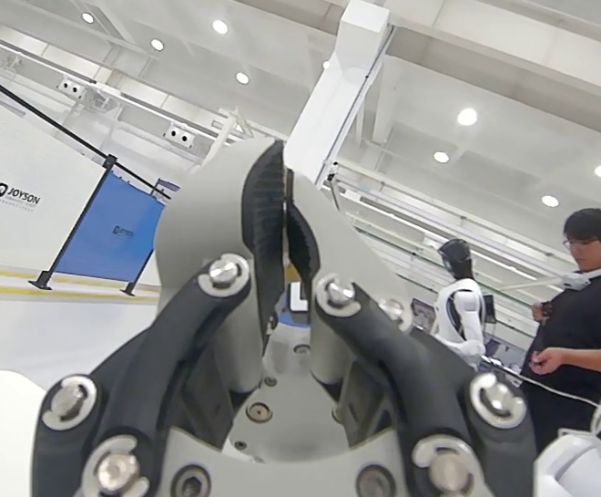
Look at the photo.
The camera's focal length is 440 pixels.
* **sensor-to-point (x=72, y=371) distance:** 2.36m.
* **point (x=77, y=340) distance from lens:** 2.77m.
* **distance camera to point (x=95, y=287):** 4.23m.
